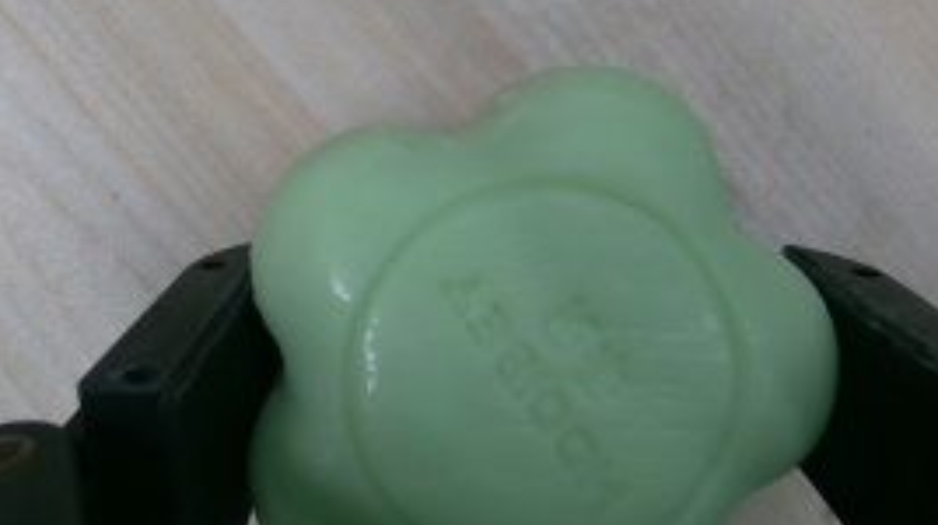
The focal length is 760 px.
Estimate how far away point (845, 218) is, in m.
0.114
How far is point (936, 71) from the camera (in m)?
0.115
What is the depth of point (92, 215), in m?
0.106
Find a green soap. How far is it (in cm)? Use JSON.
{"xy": [558, 348], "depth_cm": 6.4}
